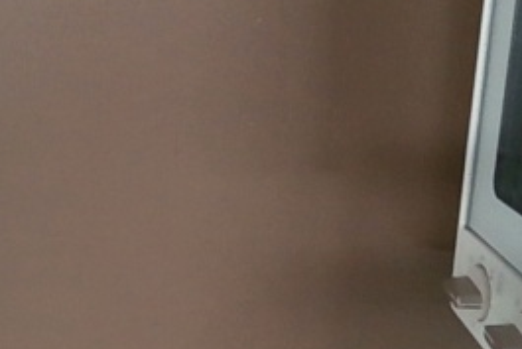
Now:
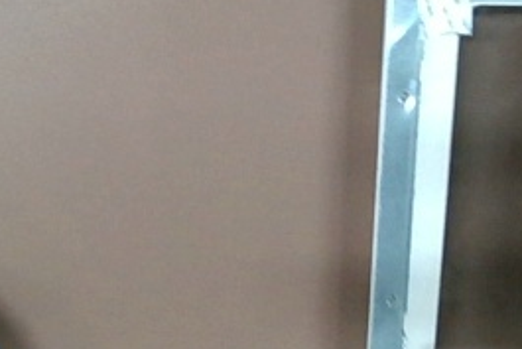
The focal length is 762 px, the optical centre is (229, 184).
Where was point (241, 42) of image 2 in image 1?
out of view
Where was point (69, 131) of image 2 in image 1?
out of view
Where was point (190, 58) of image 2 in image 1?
out of view
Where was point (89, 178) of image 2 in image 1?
out of view
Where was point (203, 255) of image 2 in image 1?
[94, 67]
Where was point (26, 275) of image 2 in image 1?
out of view
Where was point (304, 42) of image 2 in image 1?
out of view
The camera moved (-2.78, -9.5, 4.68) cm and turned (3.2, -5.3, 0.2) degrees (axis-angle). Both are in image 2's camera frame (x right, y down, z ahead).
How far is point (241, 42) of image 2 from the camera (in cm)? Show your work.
In image 1: out of view, so can't triangulate
Estimated depth ~ 45.6 cm
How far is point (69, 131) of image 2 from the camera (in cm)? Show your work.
In image 1: out of view, so can't triangulate
Estimated depth ~ 46.7 cm
